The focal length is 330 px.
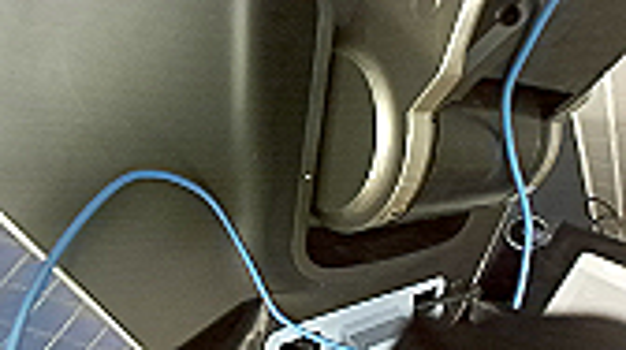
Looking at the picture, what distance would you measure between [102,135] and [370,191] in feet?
0.480

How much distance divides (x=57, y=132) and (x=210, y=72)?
0.085 meters

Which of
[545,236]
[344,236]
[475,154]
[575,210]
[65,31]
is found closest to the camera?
[65,31]

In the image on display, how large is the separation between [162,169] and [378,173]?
0.124 metres

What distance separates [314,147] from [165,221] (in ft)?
0.329

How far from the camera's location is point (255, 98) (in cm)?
21.1

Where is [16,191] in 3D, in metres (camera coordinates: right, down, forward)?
(-0.140, 0.004, 0.159)

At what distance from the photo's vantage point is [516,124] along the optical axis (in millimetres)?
215

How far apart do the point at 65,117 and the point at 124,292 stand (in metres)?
0.102

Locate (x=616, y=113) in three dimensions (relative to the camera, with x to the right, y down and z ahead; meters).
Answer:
(0.957, -0.220, 1.029)

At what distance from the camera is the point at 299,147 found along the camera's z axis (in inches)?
8.11

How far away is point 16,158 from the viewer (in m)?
0.158

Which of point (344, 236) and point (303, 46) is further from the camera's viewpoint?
point (344, 236)

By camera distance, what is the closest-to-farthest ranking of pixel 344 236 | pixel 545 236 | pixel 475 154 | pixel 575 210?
pixel 475 154
pixel 344 236
pixel 545 236
pixel 575 210

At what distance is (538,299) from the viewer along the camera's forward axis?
38.55 inches

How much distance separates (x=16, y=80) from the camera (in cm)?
15.3

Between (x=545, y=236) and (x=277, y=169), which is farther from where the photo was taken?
(x=545, y=236)

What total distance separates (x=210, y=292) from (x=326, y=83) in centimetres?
15.6

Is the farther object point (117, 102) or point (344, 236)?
point (344, 236)

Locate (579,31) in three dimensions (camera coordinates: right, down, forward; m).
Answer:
(0.134, -0.075, 0.163)

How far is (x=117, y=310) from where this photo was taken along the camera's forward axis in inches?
7.62

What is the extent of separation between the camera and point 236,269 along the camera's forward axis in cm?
23.2

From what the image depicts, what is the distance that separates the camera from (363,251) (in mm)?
282
